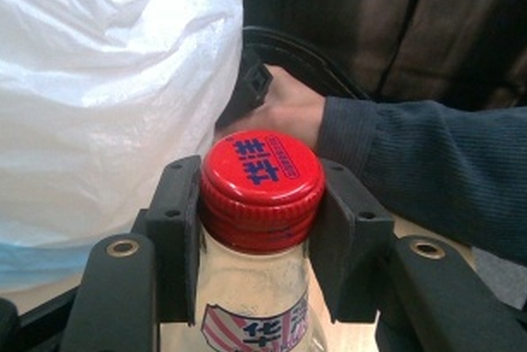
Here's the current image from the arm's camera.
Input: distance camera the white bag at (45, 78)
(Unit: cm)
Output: Roughly 12.1 centimeters
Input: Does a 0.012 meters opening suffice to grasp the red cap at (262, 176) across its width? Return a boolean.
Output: False
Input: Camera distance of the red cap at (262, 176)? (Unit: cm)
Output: Roughly 8.8 centimeters
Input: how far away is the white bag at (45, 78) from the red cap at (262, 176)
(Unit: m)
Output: Roughly 0.081 meters
